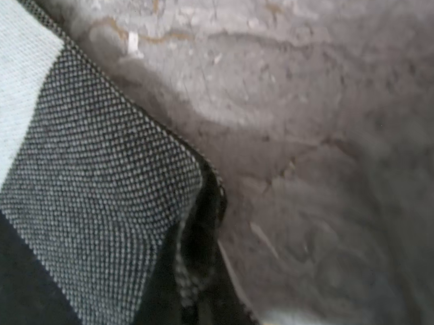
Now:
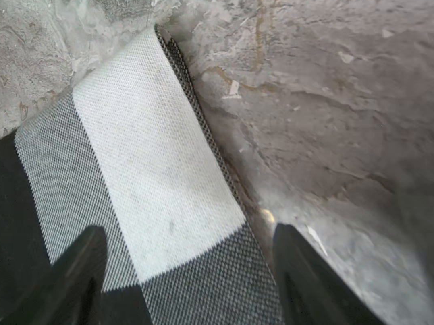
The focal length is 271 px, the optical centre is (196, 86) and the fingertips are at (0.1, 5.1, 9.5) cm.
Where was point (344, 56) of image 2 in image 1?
out of view
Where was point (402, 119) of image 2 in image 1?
[365, 49]
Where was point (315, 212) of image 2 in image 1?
[258, 201]
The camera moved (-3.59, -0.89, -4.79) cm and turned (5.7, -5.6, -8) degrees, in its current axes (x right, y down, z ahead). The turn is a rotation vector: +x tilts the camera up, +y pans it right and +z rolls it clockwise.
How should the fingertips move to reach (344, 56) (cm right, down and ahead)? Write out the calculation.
Match in image 1: out of view, so can't triangulate
Estimated depth: about 13.5 cm
Right of the camera = (x - centre x) * depth / focal length = (344 - 196) * 13.5 / 271 = 7.4 cm
Down from the camera = (y - centre y) * depth / focal length = (56 - 86) * 13.5 / 271 = -1.5 cm
From the fingertips = (right, down, depth) - fingertips = (7.4, -1.5, 13.5) - (0.1, 5.1, 9.5) = (7.3, -6.6, 4.0) cm
Between the fingers? no
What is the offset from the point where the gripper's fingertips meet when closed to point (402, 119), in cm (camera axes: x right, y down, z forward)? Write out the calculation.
Match in image 1: (365, 49)
Lens distortion: small, but non-square pixels can throw off triangulation
Estimated depth: about 12.3 cm
Right of the camera = (x - centre x) * depth / focal length = (402 - 196) * 12.3 / 271 = 9.3 cm
Down from the camera = (y - centre y) * depth / focal length = (119 - 86) * 12.3 / 271 = 1.5 cm
From the fingertips = (right, down, depth) - fingertips = (9.3, 1.5, 12.3) - (0.1, 5.1, 9.5) = (9.2, -3.6, 2.8) cm
Between the fingers? no
